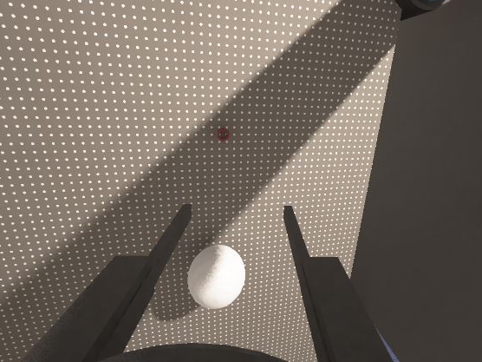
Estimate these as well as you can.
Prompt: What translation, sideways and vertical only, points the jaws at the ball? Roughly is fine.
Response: 29 millimetres to the left and 106 millimetres down, then it's aligned.

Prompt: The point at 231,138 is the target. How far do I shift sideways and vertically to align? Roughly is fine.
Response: Shift 15 millimetres to the left and 34 millimetres up.

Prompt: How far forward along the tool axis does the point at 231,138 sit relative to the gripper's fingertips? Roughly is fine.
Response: Roughly 110 millimetres ahead of the tips.

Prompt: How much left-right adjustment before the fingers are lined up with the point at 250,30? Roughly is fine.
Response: Something like 9 millimetres to the right.

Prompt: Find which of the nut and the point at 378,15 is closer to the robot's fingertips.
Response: Closer one's the nut.

